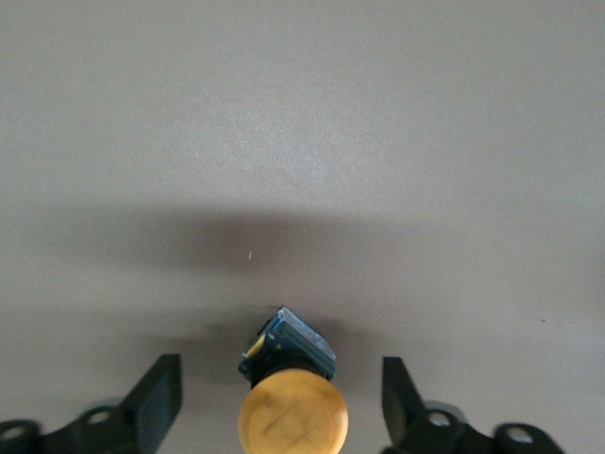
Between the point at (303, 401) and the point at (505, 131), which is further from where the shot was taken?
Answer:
point at (505, 131)
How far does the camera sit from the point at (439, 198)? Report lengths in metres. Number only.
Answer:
0.214
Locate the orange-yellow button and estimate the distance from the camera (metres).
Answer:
(290, 419), 0.133 m
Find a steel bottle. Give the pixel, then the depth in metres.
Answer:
no steel bottle in view
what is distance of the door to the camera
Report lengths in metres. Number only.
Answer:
door not visible
